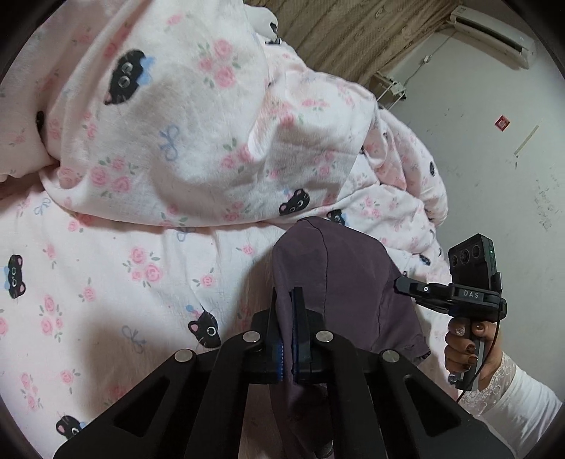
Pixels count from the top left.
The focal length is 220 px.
From the lens, the pink quilt at (184, 141) is about 0.10 m away.
Of the dark purple garment at (346, 278) and the spot at (392, 276), the one farther from the camera is the spot at (392, 276).
Between the spot at (443, 350) and the spot at (445, 138), the one closer to the camera is the spot at (443, 350).
In camera coordinates, the spot at (451, 123) has a depth of 1.08 m.
Between the spot at (130, 183) and the spot at (444, 98), the more distant from the lens is the spot at (444, 98).
Measured point to point, the spot at (130, 183) and the dark purple garment at (346, 278) are 0.16 m apart.
From the lens, the spot at (402, 134) is about 0.33 m away.
